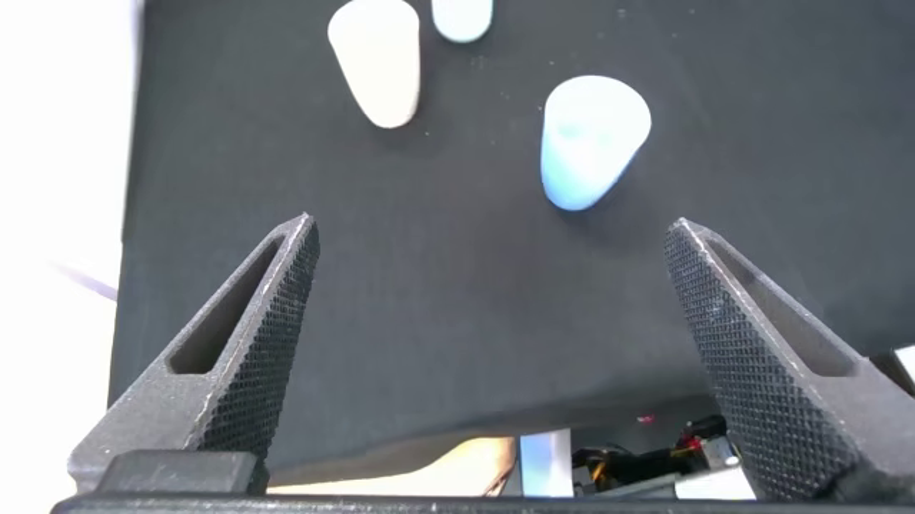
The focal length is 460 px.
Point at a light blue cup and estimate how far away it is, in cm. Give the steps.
Location: (595, 112)
Endpoints: (588, 206), (601, 77)
Apparent span = √((601 - 588)² + (206 - 77)²) = 130 px
True span ≈ 10.7 cm
Distance = focal length · true span / apparent span = 460 · 10.7 / 130 = 37.9 cm
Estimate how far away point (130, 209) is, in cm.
45.3
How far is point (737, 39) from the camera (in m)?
0.502
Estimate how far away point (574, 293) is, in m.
0.395
